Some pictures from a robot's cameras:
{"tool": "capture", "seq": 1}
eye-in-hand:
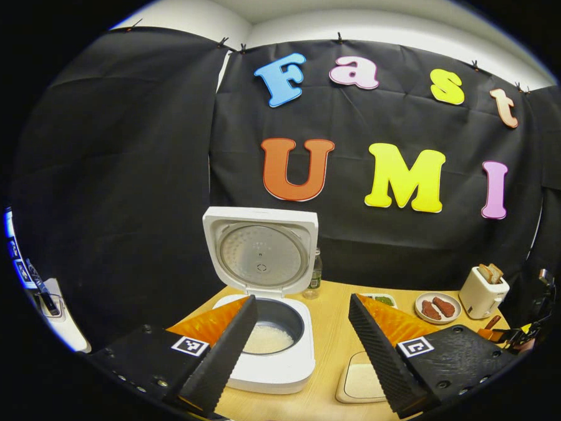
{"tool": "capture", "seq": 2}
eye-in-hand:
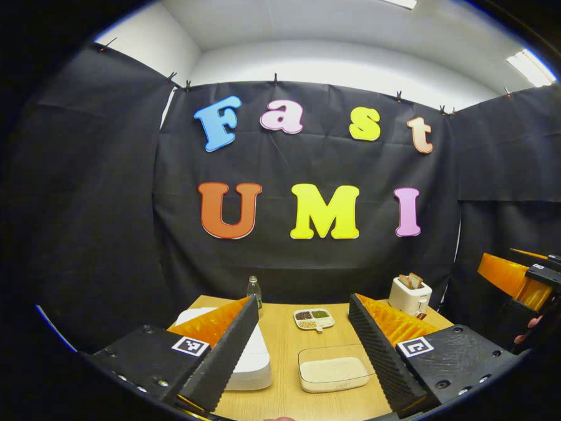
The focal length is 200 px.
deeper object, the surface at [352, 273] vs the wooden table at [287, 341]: the surface at [352, 273]
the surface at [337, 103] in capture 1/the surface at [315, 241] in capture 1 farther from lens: the surface at [337, 103] in capture 1
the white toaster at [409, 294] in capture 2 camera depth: 601 mm
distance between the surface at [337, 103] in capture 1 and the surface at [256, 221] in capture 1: 735 mm
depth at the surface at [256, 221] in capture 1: 392 mm
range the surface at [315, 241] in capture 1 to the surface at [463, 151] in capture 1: 818 mm
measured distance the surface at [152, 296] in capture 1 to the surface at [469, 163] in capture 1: 1598 mm
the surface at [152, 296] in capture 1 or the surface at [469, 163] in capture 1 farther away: the surface at [152, 296] in capture 1
